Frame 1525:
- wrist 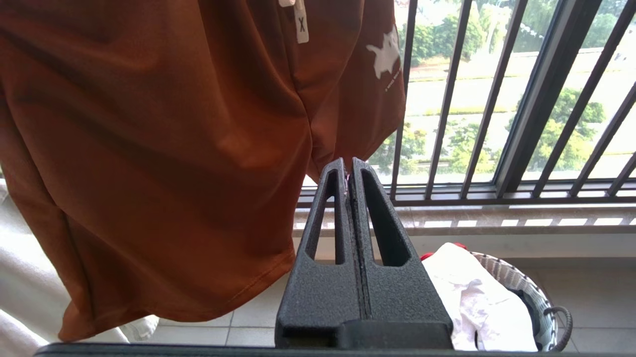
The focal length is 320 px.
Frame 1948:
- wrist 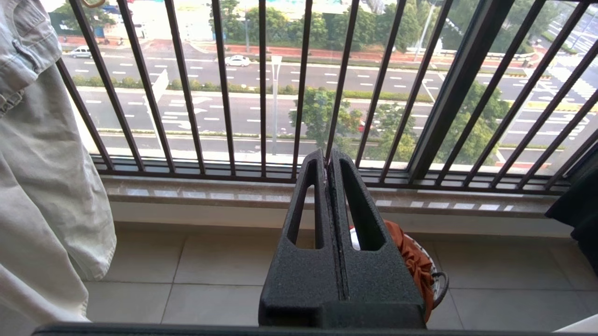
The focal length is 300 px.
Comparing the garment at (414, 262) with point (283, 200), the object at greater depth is point (283, 200).
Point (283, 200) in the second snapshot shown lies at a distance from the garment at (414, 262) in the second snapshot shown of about 59.9cm.
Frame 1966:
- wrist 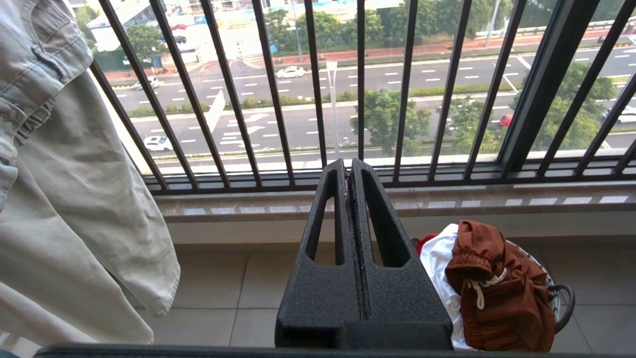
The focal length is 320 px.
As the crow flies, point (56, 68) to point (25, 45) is 4.1cm.
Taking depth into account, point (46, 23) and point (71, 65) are 6.0cm apart.
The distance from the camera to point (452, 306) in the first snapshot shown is 82.0cm.
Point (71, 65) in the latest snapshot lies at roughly 50.4cm from the camera.
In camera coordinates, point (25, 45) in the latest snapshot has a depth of 43.1cm.
